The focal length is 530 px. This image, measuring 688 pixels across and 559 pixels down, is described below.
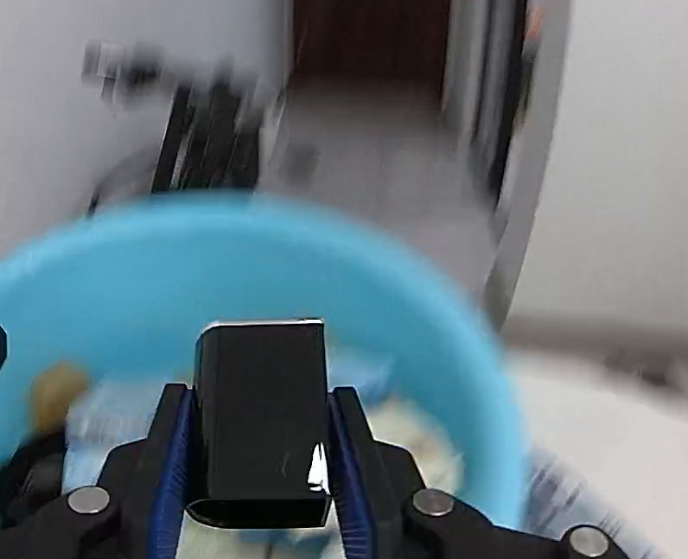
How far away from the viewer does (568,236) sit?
147.0cm

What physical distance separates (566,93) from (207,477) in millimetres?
1402

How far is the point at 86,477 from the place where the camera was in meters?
0.214

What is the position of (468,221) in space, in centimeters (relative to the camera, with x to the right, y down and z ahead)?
(55.8, -25.1, 230.6)

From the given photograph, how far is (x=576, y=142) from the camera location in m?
1.310

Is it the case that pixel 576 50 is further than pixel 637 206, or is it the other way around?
pixel 637 206

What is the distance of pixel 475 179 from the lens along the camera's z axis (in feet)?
8.912

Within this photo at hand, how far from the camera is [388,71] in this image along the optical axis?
384.5 cm

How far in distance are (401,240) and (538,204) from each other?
0.763 metres

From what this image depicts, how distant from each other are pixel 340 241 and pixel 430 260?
5.685 ft

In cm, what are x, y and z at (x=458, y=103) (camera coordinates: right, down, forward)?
(79.5, -115.9, 337.1)

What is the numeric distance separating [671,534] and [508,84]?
7.566 feet

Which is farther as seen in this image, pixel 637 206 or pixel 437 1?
pixel 437 1

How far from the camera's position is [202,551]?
21.7cm

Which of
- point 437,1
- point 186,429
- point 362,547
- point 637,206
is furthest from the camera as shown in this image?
point 437,1

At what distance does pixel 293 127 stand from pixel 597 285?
7.282 ft

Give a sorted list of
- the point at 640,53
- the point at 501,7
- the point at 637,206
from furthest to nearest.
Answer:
1. the point at 501,7
2. the point at 637,206
3. the point at 640,53

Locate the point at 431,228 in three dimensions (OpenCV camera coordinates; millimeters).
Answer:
(373, -211, 2217)

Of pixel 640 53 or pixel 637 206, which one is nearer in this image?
pixel 640 53

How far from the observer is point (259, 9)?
9.278 ft

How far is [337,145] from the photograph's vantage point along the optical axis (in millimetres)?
2989

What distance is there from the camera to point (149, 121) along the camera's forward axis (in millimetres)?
1683

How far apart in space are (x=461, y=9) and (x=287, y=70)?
4.635 ft
